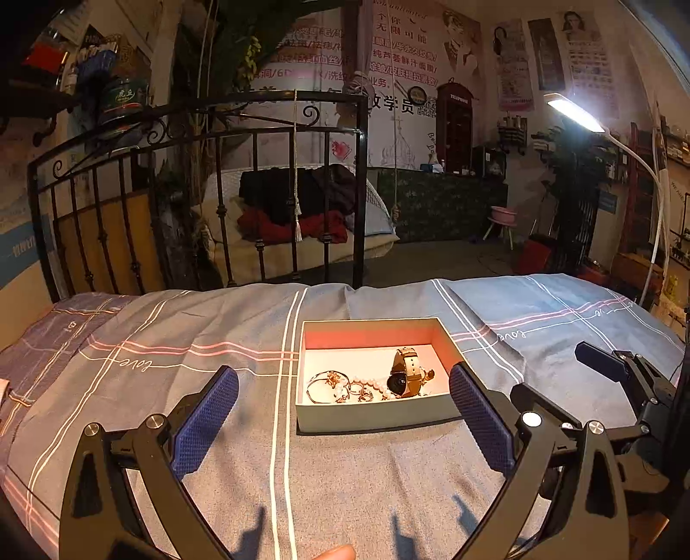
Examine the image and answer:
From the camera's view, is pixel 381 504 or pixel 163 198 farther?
pixel 163 198

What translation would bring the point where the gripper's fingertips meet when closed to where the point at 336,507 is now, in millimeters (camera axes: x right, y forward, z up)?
(-6, 39, -151)

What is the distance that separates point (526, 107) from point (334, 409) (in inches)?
145.62

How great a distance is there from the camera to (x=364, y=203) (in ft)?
2.864

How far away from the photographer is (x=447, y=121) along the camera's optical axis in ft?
8.166

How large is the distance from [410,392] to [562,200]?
291.7 cm

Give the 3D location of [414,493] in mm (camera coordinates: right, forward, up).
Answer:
(63, 179, -182)

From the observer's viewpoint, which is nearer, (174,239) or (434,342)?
(434,342)

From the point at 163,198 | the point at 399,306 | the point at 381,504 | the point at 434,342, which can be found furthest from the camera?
the point at 163,198

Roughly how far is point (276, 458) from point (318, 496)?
2.23 inches

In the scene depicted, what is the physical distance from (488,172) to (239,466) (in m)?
3.532

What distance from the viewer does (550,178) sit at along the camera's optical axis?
6.903 feet

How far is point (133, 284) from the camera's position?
69.5 cm

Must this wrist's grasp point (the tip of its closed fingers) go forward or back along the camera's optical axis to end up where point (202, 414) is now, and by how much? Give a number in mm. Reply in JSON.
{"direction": "back", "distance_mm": 53}

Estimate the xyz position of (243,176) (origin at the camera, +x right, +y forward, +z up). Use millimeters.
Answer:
(-615, 1426, 691)

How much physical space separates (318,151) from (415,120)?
121.3 centimetres

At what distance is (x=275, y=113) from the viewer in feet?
6.769

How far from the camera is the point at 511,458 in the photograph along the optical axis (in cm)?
5.4

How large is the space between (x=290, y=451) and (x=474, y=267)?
2211 millimetres

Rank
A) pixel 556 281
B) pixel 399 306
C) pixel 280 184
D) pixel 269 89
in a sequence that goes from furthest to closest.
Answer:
pixel 269 89, pixel 280 184, pixel 556 281, pixel 399 306

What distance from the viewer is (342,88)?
6.870ft

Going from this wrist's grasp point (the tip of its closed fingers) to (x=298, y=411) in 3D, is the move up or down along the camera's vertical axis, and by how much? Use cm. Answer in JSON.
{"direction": "down", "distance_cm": 8.2}

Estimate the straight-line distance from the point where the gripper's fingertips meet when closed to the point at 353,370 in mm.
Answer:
227

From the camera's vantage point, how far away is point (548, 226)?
2266 millimetres

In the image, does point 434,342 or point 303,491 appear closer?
point 303,491

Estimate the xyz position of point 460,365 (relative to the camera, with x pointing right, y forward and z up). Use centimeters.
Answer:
(5.0, 10.3, -3.2)

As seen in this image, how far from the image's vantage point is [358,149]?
79.7cm
